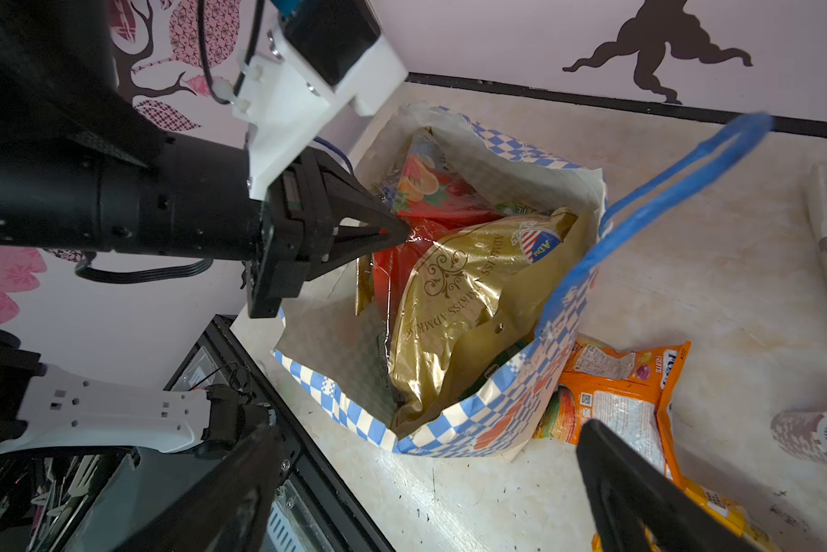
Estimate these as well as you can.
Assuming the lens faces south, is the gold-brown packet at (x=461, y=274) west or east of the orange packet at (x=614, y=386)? east
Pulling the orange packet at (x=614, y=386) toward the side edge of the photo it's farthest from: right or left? left
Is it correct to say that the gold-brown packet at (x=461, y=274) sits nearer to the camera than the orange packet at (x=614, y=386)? yes
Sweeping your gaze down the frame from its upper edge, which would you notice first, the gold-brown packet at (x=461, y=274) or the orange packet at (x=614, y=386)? the gold-brown packet
